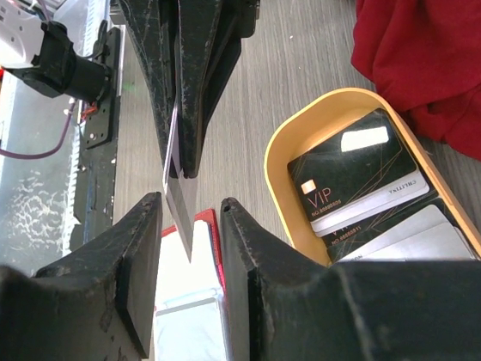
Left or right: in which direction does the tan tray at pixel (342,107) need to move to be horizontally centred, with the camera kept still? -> left
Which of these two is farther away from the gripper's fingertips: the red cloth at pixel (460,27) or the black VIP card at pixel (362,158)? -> red cloth
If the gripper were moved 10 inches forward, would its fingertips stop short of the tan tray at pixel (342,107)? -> no
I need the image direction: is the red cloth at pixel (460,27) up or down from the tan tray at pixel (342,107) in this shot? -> up
